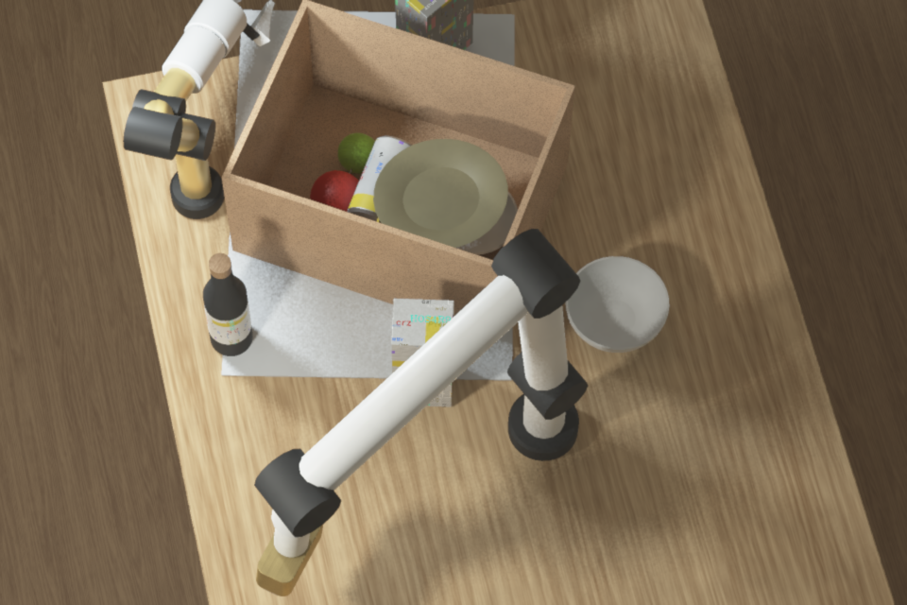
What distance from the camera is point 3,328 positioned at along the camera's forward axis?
15.402 ft

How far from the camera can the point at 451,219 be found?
3.777 m

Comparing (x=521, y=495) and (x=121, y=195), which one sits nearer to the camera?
(x=521, y=495)

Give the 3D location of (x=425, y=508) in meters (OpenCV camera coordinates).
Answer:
(-0.038, 0.279, 3.731)

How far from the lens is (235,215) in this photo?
3.787m

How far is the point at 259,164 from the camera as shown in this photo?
3.845m

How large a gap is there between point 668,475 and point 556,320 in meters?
0.453

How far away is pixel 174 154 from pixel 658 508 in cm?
81.4

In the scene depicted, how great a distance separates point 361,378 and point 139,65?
1.303 meters

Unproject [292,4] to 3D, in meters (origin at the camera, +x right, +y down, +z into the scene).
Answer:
(-0.292, -0.541, 4.980)

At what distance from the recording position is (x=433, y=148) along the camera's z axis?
3833 mm

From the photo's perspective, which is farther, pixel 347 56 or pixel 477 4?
pixel 477 4

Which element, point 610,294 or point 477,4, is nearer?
point 610,294

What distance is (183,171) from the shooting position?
3827 millimetres

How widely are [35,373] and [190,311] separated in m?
0.877

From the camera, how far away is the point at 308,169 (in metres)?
3.950

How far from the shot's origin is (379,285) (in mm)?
3822

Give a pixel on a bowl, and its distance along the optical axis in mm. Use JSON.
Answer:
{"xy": [618, 304], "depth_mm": 3861}
